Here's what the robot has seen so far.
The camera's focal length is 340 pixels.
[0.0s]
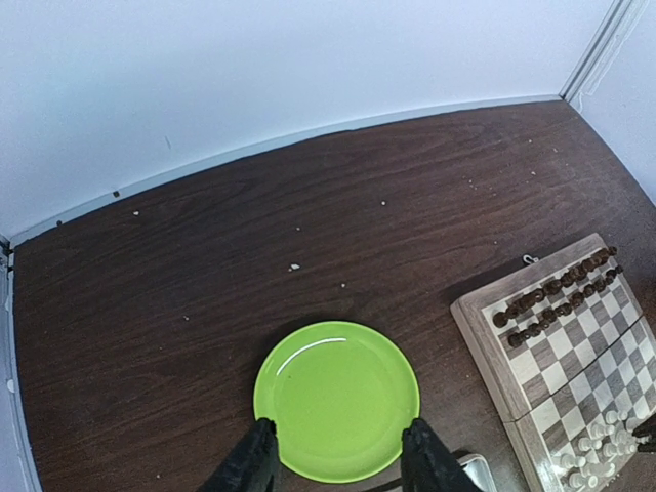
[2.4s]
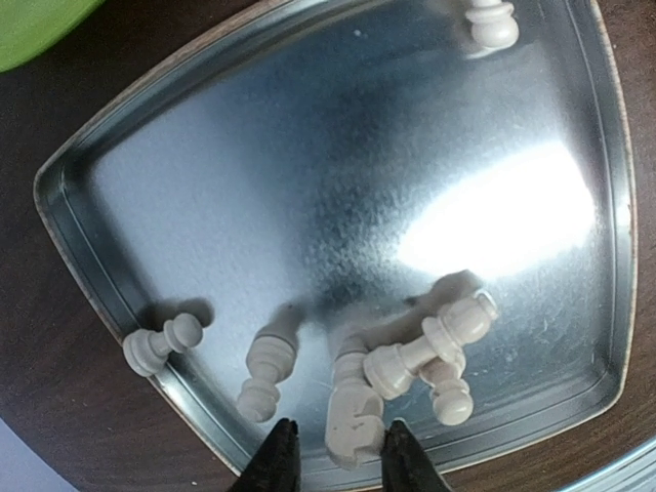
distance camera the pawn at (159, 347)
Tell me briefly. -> Approximately 10.1 centimeters.
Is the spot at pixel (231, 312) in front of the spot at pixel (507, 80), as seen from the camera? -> no
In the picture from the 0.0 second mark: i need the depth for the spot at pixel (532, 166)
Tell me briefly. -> Around 49.9 centimeters.
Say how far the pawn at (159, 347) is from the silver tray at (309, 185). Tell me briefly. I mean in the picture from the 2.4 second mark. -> Around 7.2 centimeters.
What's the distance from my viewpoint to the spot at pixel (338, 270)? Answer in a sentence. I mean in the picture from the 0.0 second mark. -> It's about 37.2 centimeters away.
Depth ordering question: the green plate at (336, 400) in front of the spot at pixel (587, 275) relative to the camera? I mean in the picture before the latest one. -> yes
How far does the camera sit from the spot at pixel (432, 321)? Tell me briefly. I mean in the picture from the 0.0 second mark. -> 35.5 centimeters or so.
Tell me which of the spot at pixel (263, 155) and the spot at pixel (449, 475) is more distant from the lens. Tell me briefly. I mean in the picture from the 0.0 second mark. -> Farther: the spot at pixel (263, 155)
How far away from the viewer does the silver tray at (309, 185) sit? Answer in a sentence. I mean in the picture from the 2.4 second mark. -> The silver tray at (309, 185) sits about 8.9 centimeters away.
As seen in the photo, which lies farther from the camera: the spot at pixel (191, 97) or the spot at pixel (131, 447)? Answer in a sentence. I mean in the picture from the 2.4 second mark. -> That's the spot at pixel (131, 447).
